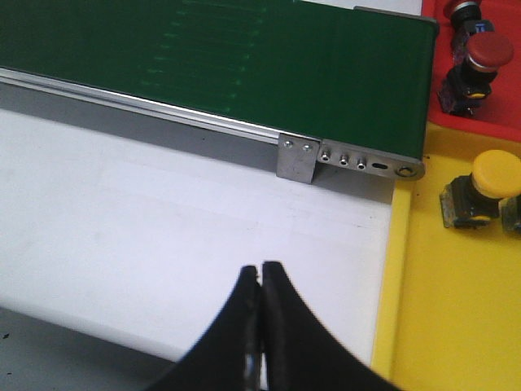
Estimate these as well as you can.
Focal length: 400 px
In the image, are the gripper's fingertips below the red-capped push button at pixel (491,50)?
Yes.
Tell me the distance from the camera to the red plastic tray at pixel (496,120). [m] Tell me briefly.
About 0.400 metres.
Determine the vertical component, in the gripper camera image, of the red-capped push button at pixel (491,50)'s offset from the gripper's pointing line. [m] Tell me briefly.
Around 0.058 metres up, I think.
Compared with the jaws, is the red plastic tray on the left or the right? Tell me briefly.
Going by the photo, right.
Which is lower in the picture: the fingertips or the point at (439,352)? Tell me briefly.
In the picture, the point at (439,352) appears lower than the fingertips.
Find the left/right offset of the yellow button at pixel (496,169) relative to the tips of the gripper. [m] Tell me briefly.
Best guess: 0.166 metres to the right.
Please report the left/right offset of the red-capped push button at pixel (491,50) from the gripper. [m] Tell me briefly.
0.191 metres to the right, roughly.
